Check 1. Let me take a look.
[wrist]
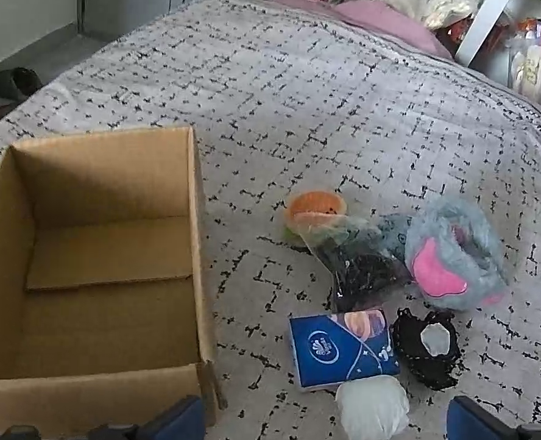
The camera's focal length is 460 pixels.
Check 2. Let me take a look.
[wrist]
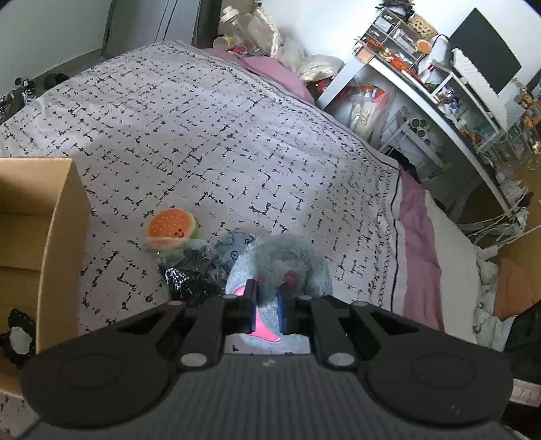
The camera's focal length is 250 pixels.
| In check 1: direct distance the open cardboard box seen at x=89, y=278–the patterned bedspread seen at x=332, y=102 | 381 mm. |
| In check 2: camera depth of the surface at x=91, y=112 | 313 mm. |
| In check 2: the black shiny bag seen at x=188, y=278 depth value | 223 mm. |
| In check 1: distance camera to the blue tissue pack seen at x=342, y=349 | 292 mm. |
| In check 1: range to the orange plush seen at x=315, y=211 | 379 mm. |
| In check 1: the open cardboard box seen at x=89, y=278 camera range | 338 mm. |
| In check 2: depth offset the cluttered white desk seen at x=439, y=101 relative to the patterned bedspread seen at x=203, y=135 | 304 mm. |
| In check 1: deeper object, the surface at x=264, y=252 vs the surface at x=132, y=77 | The surface at x=132, y=77. |
